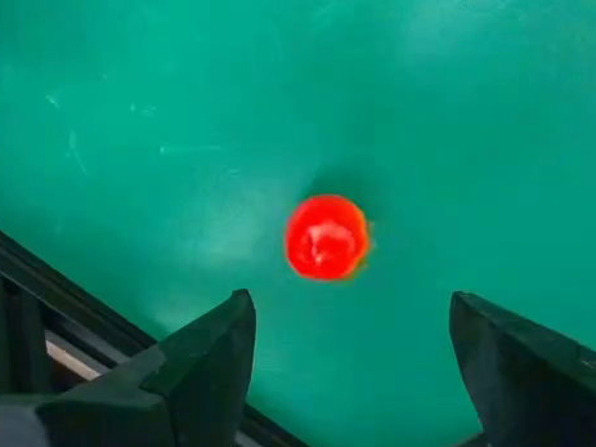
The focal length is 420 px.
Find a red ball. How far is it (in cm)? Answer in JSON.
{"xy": [326, 237], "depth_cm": 14.6}
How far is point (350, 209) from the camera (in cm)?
14.9
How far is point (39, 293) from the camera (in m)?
0.185
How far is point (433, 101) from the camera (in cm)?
14.9
